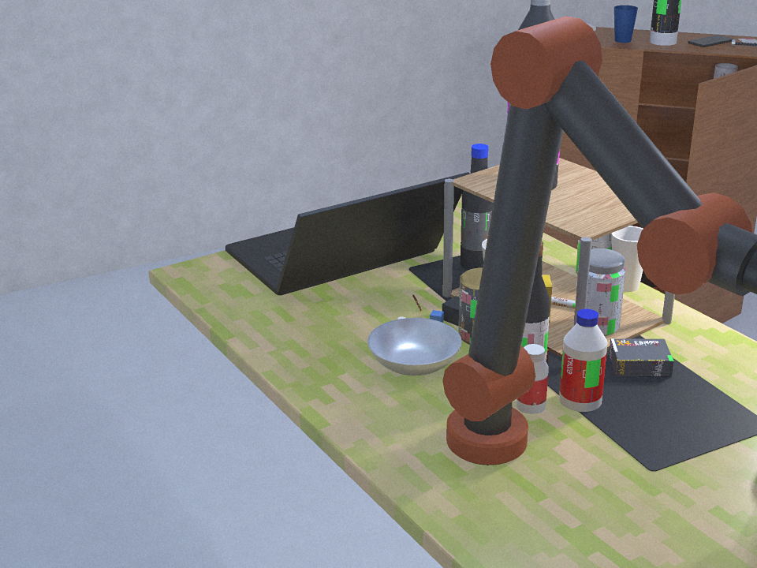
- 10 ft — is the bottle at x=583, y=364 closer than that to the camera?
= yes
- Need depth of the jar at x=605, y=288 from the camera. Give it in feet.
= 5.5
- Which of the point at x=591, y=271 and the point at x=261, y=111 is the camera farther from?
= point at x=261, y=111
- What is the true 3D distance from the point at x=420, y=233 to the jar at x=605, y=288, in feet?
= 1.3
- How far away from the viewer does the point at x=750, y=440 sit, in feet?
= 4.8
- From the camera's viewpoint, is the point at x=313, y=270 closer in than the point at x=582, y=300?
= no
